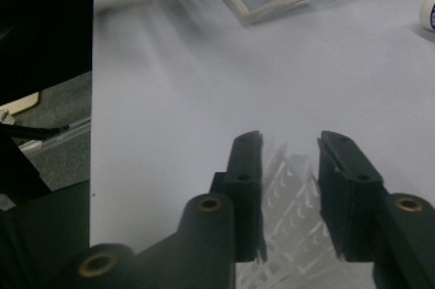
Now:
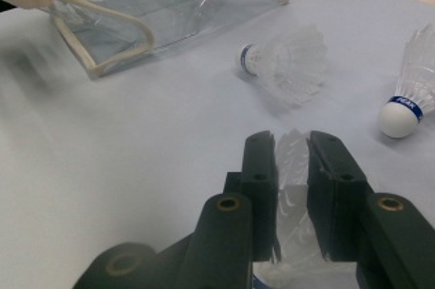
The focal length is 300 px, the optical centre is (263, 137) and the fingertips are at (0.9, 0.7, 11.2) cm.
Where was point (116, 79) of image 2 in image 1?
[269, 27]
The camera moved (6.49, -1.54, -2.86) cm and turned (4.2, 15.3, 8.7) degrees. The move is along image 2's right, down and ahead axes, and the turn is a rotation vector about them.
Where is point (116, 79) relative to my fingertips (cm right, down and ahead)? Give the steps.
In image 1: (269, 27)
Lens distortion: small
Without the rotation = (269, 27) rotated by (-4.2, -15.3, -8.7) degrees = (173, 54)
Shift in x = 173 - 116 = 57 px
Pixels from centre = 173 - 263 = -90 px
Depth = (focal length * move right - pixels from centre * move ahead) / shift = (300 * 6.49 - (-90) * (-2.86)) / 57 = (1947 - 257.4) / 57 = 1689.6 / 57 = 29.6 cm
Right of the camera: about -14.7 cm
Down from the camera: about -5.8 cm
Offset = (right, down, depth) - fingertips = (-14.7, -5.8, 29.6) - (0.9, 0.7, 11.2) = (-15.6, -6.5, 18.4) cm
Between the fingers? no
